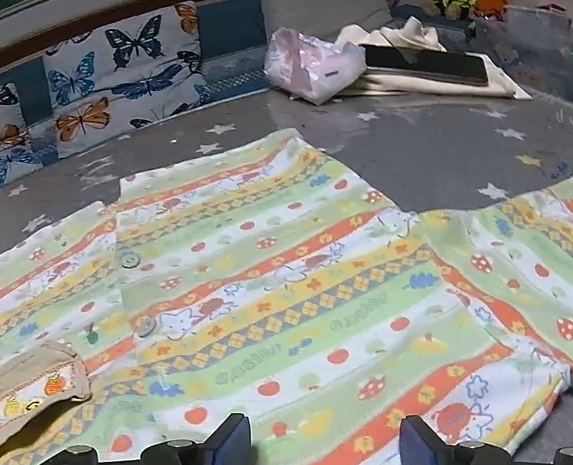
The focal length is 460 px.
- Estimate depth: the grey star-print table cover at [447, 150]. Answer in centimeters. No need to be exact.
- It's roughly 37 cm from the lens.
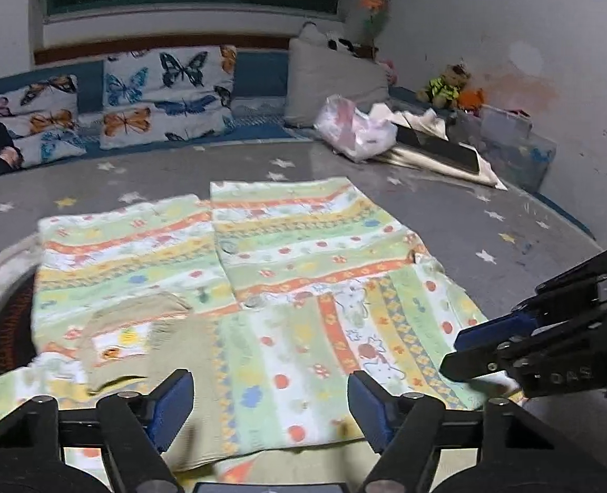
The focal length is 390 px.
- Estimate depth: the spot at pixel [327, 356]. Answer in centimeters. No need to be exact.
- It's roughly 23 cm from the lens.
